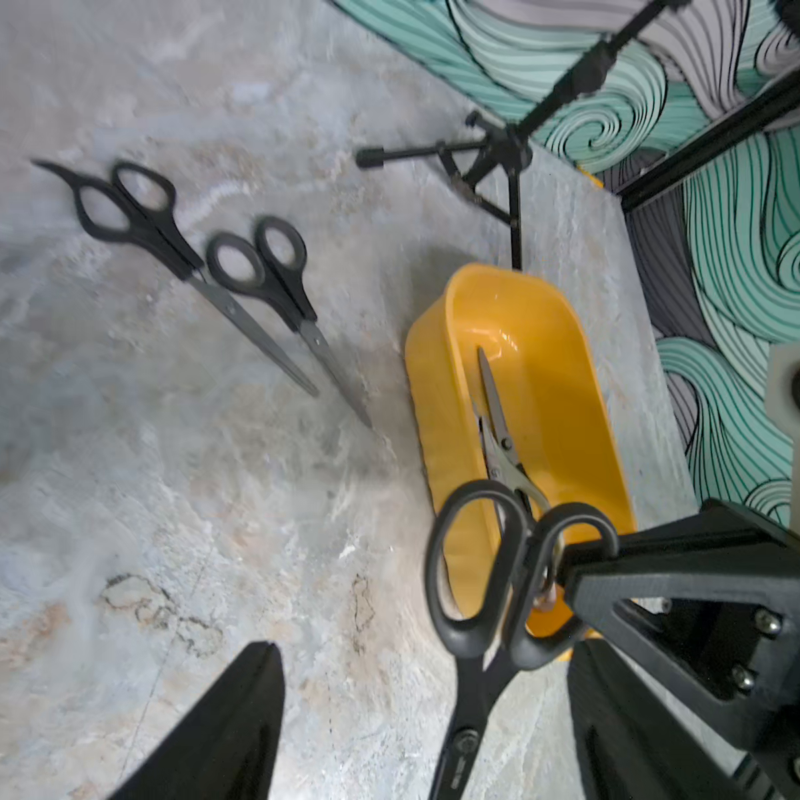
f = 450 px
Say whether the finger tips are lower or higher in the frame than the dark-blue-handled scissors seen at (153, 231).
lower

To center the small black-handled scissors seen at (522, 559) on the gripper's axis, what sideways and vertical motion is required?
right: 33 millimetres / down: 27 millimetres

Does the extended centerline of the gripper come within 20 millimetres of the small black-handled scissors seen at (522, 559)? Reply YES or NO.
NO

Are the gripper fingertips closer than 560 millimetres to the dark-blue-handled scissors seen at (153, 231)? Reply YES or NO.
YES

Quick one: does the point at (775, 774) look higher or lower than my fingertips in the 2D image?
lower

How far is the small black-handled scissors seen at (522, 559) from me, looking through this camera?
156 millimetres

